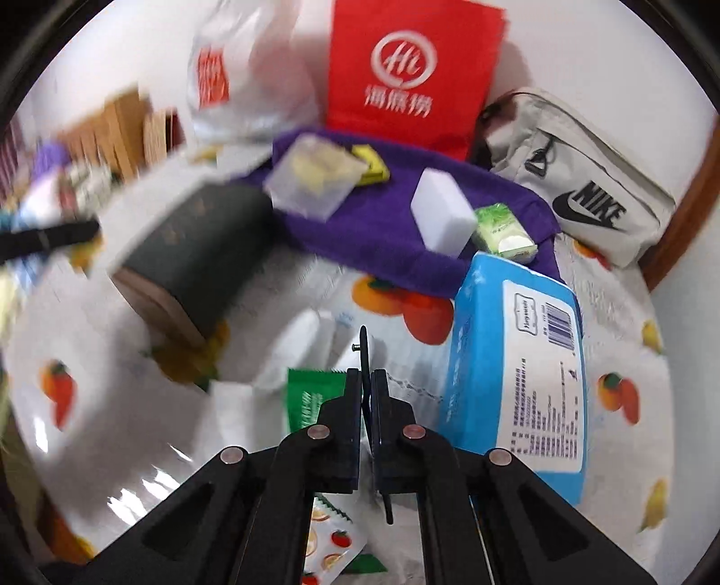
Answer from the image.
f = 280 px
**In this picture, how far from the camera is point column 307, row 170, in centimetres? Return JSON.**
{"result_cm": 25.6}

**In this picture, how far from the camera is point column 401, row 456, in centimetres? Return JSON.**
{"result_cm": 7.1}

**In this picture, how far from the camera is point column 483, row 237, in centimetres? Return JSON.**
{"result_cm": 24.5}

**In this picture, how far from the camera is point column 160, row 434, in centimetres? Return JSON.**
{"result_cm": 13.3}

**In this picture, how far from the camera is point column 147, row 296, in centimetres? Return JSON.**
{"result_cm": 12.8}

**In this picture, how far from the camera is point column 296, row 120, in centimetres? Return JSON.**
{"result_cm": 35.3}

